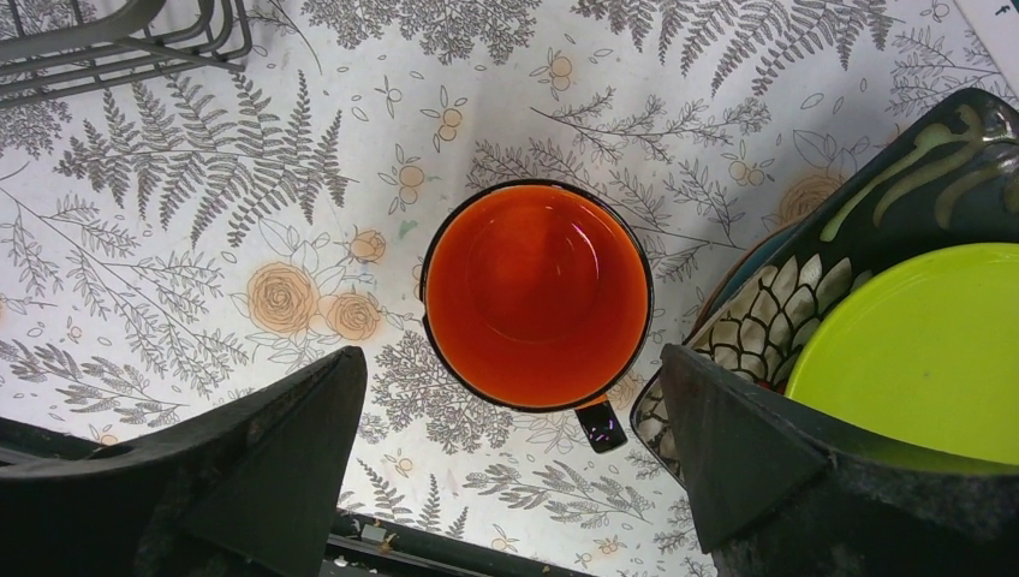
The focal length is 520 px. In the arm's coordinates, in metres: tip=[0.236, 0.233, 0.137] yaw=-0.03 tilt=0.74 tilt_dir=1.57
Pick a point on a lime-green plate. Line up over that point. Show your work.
Lime-green plate: at (907, 367)
Going straight down, the gripper lands at: (522, 298)
Offset right in the picture ≈ 0.164 m
Offset up in the picture ≈ -0.023 m
Picture right, in the arm's axes = (cos(yaw), sin(yaw)) = (cos(-0.03), sin(-0.03)) = (1.000, -0.030)
Picture up, in the arm's axes = (-sin(yaw), cos(yaw)) = (0.030, 1.000)
Move = offset right × picture right + offset up × picture up = 0.164 × (1.000, -0.030) + (-0.023) × (0.030, 1.000) = (0.163, -0.028) m
New position = tip + move = (0.236, 0.233) + (0.163, -0.028) = (0.399, 0.205) m
Length of the move = √(0.163² + (-0.028)²) = 0.165 m
Lined up already (within 0.02 m)? 0.165 ≥ 0.02, so no
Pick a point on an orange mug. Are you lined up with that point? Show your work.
Orange mug: at (536, 271)
Going straight down, the gripper lands at: (522, 298)
Offset right in the picture ≈ 0.008 m
Offset up in the picture ≈ 0.014 m
Picture right, in the arm's axes = (cos(yaw), sin(yaw)) = (cos(-0.03), sin(-0.03)) = (1.000, -0.030)
Picture up, in the arm's axes = (-sin(yaw), cos(yaw)) = (0.030, 1.000)
Move = offset right × picture right + offset up × picture up = 0.008 × (1.000, -0.030) + 0.014 × (0.030, 1.000) = (0.008, 0.014) m
New position = tip + move = (0.236, 0.233) + (0.008, 0.014) = (0.244, 0.247) m
Length of the move = √(0.008² + 0.014²) = 0.016 m
Lined up (within 0.02 m)? 0.016 < 0.02, so yes
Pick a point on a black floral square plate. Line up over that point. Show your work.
Black floral square plate: at (928, 198)
Going straight down, the gripper lands at: (522, 298)
Offset right in the picture ≈ 0.167 m
Offset up in the picture ≈ 0.047 m
Picture right, in the arm's axes = (cos(yaw), sin(yaw)) = (cos(-0.03), sin(-0.03)) = (1.000, -0.030)
Picture up, in the arm's axes = (-sin(yaw), cos(yaw)) = (0.030, 1.000)
Move = offset right × picture right + offset up × picture up = 0.167 × (1.000, -0.030) + 0.047 × (0.030, 1.000) = (0.168, 0.042) m
New position = tip + move = (0.236, 0.233) + (0.168, 0.042) = (0.404, 0.275) m
Length of the move = √(0.168² + 0.042²) = 0.173 m
Lined up already (within 0.02 m)? 0.173 ≥ 0.02, so no
